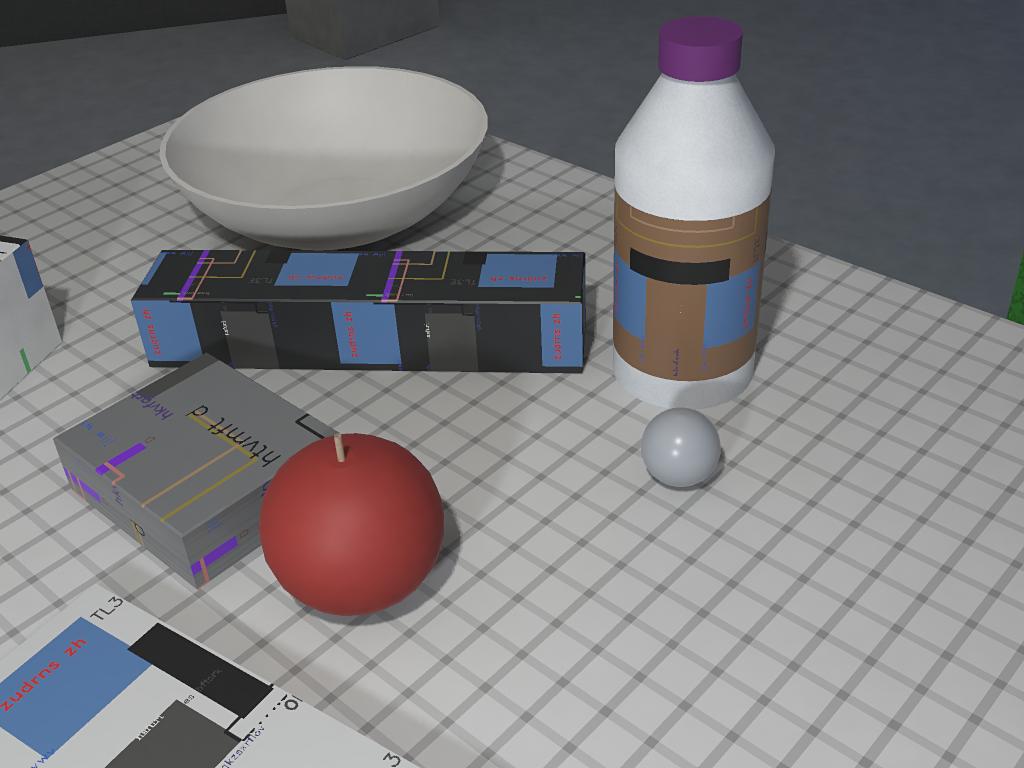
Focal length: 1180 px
Taking depth into account, what's the distance between the ball located at [680, 447] and the bowl located at [326, 154] (cm)? No need to be exact.
33 cm
What's the z-distance of the ball located at [680, 447] from the camera (cm)? No need to be exact.
44 cm
Next, the distance between point [521, 314] and the box located at [188, 463]. (in cm) No need to be exact.
15 cm
Estimate how far from the lens the box located at [188, 463] is. (in cm) No need to be exact.
44 cm
How far from point [426, 502] is point [739, 699] (cm)? No need to be exact.
12 cm
